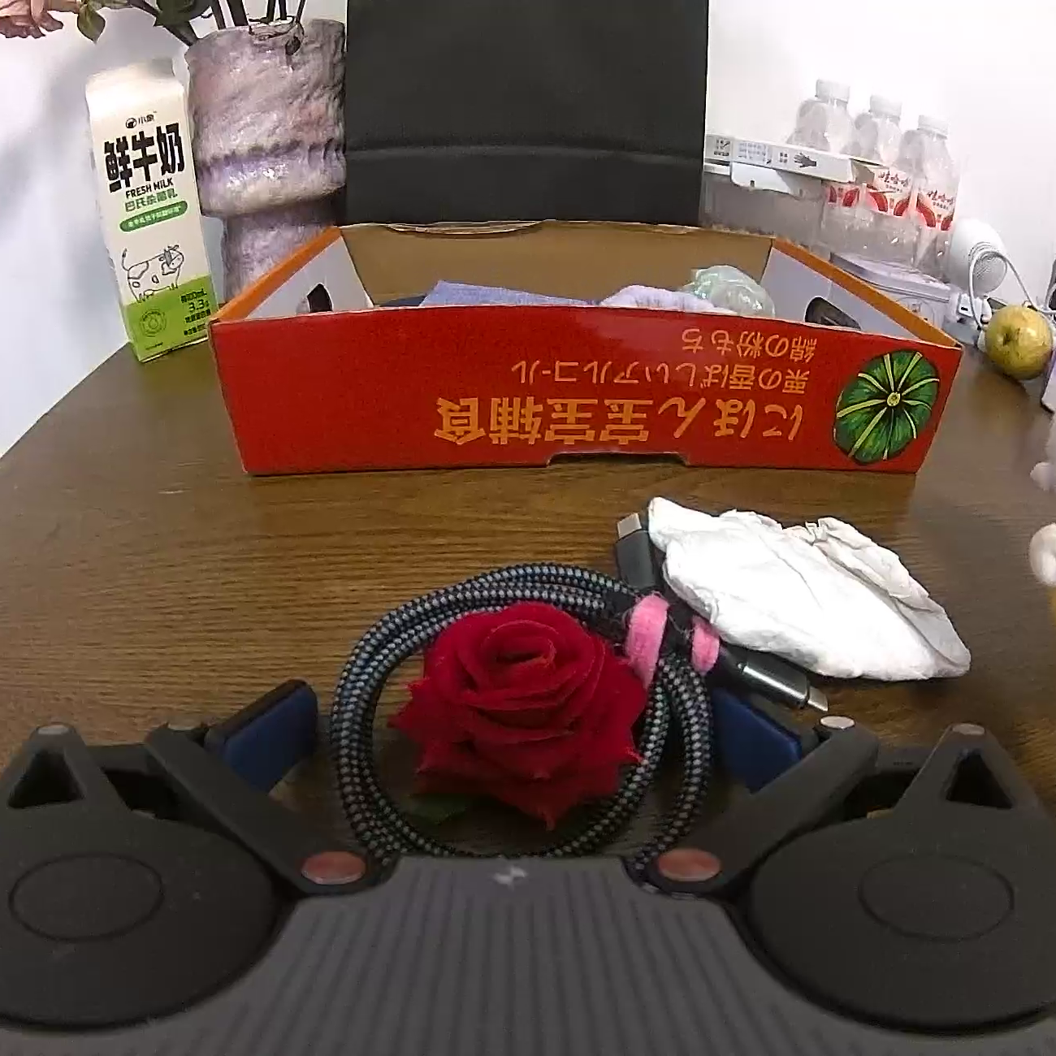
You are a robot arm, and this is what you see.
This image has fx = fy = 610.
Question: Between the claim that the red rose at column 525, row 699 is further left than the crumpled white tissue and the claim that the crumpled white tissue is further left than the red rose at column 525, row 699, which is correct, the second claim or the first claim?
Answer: The first claim.

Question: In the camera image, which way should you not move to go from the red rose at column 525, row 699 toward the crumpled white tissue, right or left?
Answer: Left.

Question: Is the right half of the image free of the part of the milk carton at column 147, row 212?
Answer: Yes.

